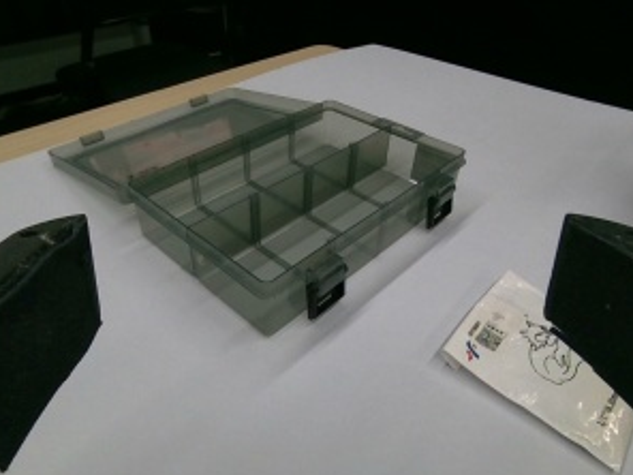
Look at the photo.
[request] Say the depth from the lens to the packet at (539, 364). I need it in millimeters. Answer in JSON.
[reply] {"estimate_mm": 237}
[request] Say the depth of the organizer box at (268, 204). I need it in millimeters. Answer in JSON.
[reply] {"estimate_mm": 296}
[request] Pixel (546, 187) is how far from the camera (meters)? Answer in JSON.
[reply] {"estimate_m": 0.382}
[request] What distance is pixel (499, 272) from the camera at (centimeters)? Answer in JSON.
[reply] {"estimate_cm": 29.8}
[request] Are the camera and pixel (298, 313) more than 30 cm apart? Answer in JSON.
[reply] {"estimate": false}
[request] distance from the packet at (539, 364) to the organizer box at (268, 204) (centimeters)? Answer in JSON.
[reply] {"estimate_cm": 17.5}
